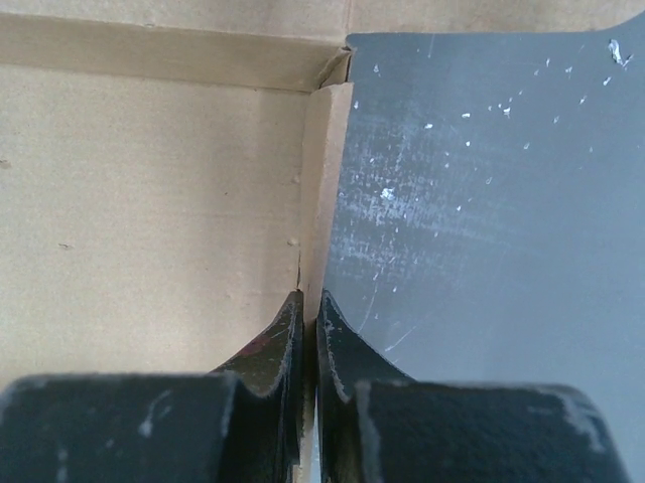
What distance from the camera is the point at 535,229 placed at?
0.587 ft

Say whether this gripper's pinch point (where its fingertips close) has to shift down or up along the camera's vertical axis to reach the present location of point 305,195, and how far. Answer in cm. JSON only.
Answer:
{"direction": "up", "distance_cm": 3.8}

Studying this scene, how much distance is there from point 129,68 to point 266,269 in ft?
0.288

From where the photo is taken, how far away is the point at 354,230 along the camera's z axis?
0.555 feet

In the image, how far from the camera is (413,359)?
19.4cm

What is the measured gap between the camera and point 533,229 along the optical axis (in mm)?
179

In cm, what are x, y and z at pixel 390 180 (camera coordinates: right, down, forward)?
(2.8, -2.7, 16.4)

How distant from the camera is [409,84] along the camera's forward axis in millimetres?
153

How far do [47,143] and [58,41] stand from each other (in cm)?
4.4

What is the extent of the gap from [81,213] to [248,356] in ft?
0.351

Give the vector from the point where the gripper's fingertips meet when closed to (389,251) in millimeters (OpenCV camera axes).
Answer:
(33, -17, 25)

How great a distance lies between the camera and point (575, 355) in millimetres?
205

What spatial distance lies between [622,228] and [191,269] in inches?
7.76

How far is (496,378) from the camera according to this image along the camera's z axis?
0.669 feet

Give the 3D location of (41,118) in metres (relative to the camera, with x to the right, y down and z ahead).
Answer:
(-0.100, -0.045, 0.138)

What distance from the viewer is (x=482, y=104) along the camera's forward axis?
15.8cm

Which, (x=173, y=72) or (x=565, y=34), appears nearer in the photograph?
(x=173, y=72)

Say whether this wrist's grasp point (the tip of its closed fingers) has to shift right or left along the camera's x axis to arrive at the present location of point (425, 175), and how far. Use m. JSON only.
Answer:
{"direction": "right", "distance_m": 0.047}

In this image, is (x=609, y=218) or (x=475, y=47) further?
(x=609, y=218)

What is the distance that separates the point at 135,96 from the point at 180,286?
0.246ft

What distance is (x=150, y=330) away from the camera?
17.0 cm

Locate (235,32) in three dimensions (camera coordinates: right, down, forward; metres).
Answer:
(-0.022, -0.054, 0.099)

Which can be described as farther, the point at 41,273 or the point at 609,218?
the point at 609,218

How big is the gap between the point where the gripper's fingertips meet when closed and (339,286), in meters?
0.030

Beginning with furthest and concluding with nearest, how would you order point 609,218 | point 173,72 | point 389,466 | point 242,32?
point 609,218
point 173,72
point 242,32
point 389,466

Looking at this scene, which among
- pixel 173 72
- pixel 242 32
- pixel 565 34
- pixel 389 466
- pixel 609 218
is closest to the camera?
pixel 389 466
